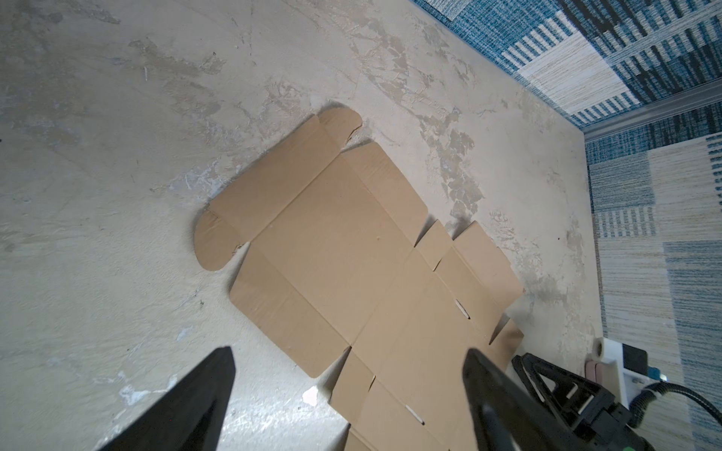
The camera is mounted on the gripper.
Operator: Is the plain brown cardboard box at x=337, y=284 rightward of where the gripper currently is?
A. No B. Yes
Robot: A
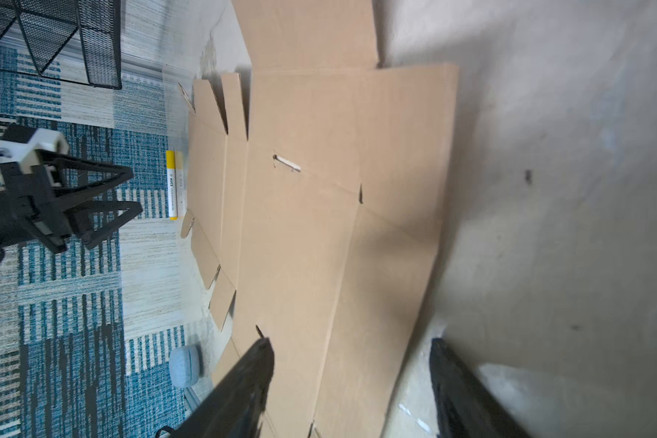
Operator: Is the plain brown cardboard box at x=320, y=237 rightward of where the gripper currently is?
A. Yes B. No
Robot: B
